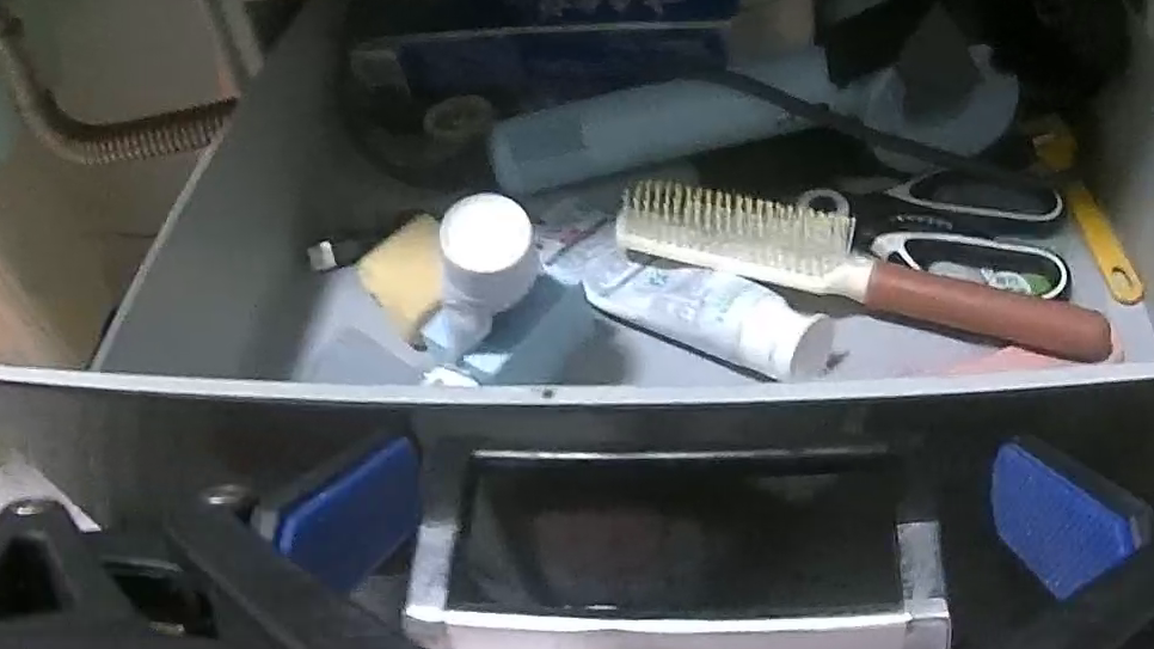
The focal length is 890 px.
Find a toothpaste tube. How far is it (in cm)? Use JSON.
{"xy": [713, 318], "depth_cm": 34.3}
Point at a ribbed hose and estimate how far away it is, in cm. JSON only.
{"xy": [116, 145], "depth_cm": 62.9}
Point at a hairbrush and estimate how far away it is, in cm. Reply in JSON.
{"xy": [773, 240], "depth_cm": 36.1}
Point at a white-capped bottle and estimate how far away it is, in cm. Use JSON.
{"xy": [486, 252], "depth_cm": 28.4}
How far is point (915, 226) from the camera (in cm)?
38.9
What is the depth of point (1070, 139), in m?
0.418
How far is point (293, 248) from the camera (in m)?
0.386
